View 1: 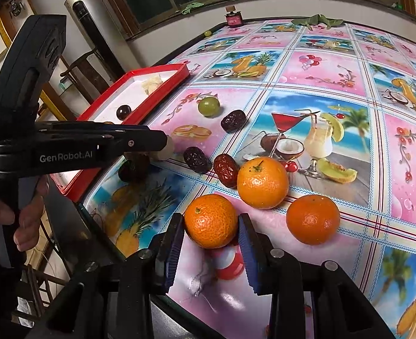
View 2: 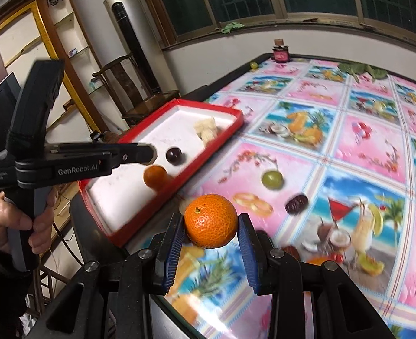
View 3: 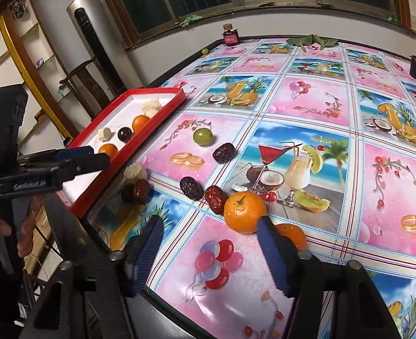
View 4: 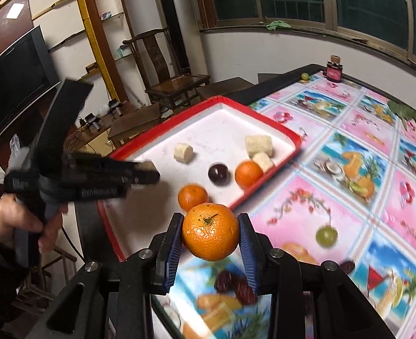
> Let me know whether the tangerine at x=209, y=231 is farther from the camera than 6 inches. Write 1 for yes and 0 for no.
0
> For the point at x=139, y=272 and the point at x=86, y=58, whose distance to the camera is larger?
The point at x=86, y=58
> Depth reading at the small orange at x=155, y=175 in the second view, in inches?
10.1 inches
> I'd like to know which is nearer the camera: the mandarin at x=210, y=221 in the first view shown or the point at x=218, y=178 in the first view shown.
The mandarin at x=210, y=221 in the first view shown
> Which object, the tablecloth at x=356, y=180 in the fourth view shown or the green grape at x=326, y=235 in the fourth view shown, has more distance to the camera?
The tablecloth
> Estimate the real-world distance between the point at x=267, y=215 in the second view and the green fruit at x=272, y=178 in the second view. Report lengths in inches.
1.7 inches
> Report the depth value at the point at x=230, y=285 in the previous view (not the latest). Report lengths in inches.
5.1 inches
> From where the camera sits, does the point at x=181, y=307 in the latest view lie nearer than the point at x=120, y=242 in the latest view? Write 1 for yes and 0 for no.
1
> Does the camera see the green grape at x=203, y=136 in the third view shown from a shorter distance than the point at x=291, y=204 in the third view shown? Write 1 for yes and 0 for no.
0
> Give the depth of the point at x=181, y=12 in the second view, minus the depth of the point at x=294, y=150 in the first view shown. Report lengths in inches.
51.3 inches
